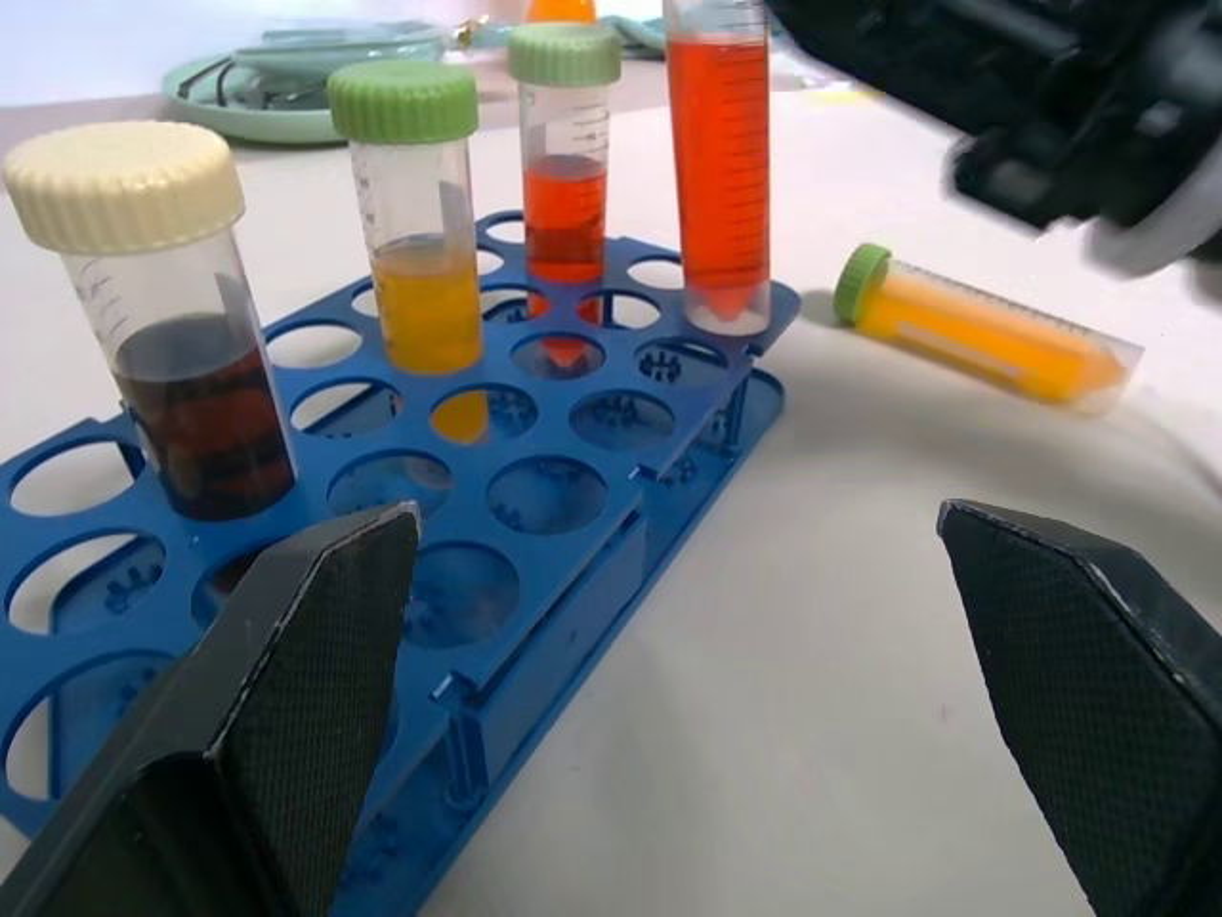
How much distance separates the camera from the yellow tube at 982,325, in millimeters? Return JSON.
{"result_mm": 304}

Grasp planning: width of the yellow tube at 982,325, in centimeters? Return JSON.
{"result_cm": 3.2}

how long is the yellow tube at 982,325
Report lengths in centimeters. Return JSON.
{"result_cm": 11.6}

